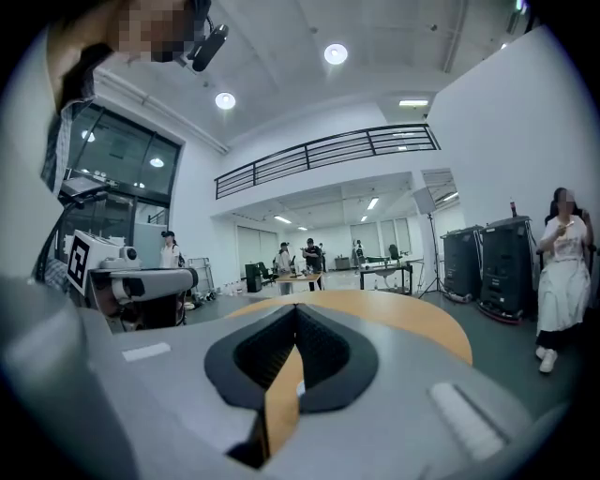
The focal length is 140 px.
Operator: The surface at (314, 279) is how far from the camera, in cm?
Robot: Looks like 262.3 centimeters.
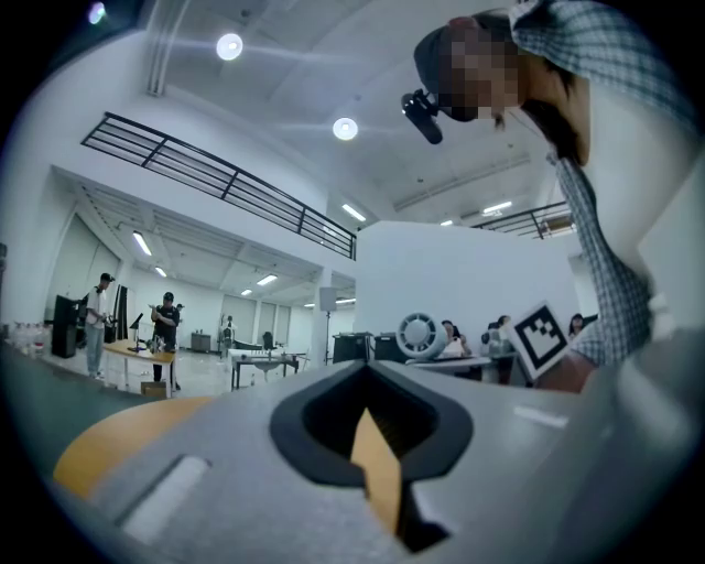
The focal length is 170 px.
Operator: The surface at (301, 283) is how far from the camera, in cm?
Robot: Looks like 400.7 centimeters.
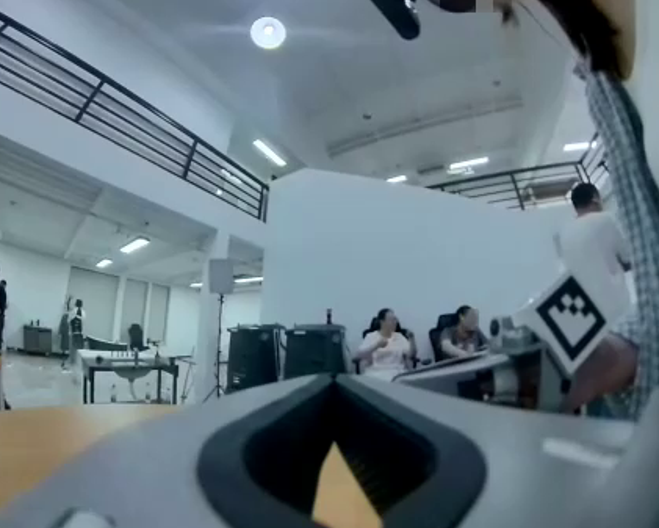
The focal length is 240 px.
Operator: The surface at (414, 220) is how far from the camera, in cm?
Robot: Looks like 261.2 centimeters.
